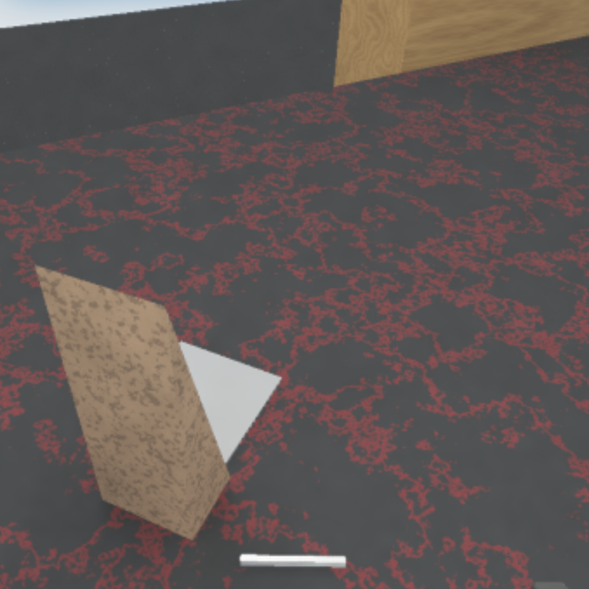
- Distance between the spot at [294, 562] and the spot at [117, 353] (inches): 8
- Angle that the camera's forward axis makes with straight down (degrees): 53
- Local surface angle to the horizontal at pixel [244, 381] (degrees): 0
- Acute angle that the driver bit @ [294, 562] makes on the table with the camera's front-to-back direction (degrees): 85
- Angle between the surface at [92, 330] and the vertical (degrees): 0
